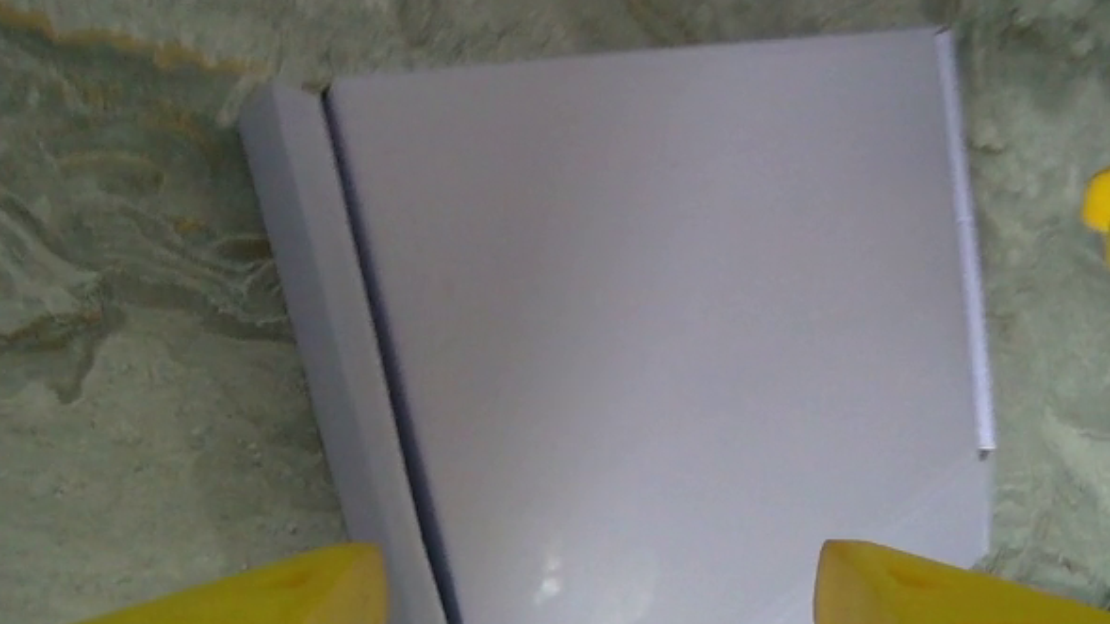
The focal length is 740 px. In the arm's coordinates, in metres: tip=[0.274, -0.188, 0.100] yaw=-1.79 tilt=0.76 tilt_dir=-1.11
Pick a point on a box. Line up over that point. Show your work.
Box: at (639, 315)
Going straight down, the gripper lands at: (441, 505)
Offset right in the image ≈ 0.044 m
Offset up in the image ≈ 0.033 m
Image right, in the arm's axes = (cos(yaw), sin(yaw)) = (cos(-1.79), sin(-1.79)) = (-0.217, -0.976)
Image up, in the arm's axes = (-sin(yaw), cos(yaw)) = (0.976, -0.217)
Move = offset right * image right + offset up * image up = 0.044 * (-0.217, -0.976) + 0.033 * (0.976, -0.217) = (0.023, -0.050) m
New position = tip + move = (0.274, -0.188) + (0.023, -0.050) = (0.297, -0.238) m
Distance to move = sqrt(0.023^2 + (-0.050)^2) = 0.055 m
Already lined up (within 0.02 m)? 0.055 >= 0.02, so no
